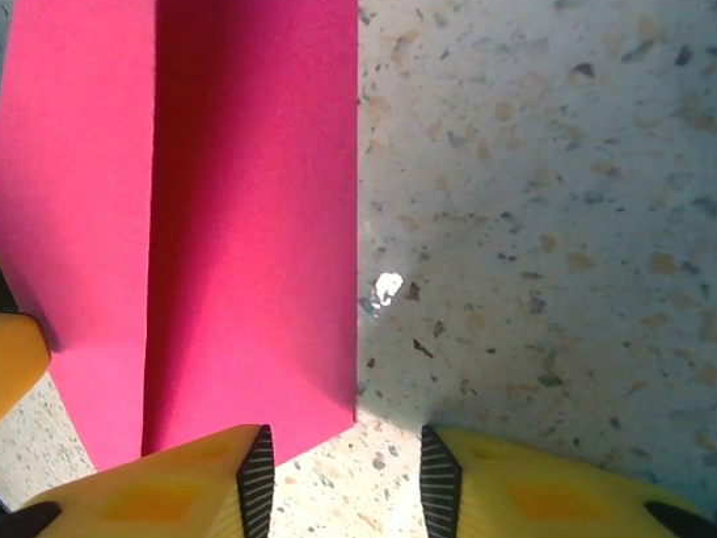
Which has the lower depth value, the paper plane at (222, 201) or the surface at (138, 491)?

surface at (138, 491)

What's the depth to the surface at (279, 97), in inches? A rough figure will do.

3

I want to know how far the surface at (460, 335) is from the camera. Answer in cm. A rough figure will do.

8

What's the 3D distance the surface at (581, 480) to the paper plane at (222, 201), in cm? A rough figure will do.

8

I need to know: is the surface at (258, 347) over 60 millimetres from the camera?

Yes

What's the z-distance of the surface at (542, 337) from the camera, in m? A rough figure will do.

0.07

